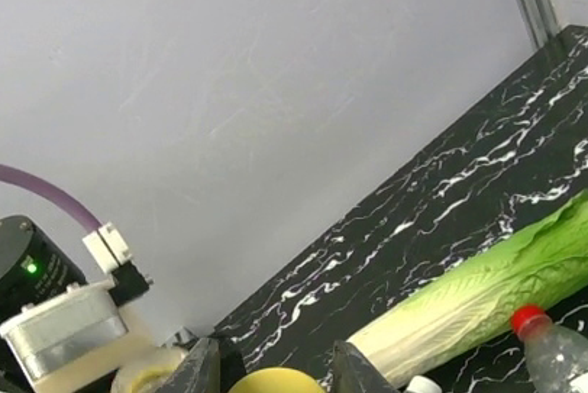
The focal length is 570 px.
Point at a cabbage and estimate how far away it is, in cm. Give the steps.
Location: (569, 248)
Edge pixels: (472, 258), (508, 319)
Apparent size = sqrt((508 - 472)^2 + (319 - 258)^2) = 71 px
Actual size: about 6.7 cm
Depth = focal length * actual size / apparent size = 570 * 6.7 / 71 = 53.8 cm
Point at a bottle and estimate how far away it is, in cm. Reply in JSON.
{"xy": [577, 379], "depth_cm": 43.4}
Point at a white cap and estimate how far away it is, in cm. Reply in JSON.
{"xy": [422, 389], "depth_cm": 52.8}
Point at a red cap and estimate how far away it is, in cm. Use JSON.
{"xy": [525, 313], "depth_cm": 51.7}
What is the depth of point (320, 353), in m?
0.700
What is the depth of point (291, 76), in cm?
77.8
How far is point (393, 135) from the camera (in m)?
0.869
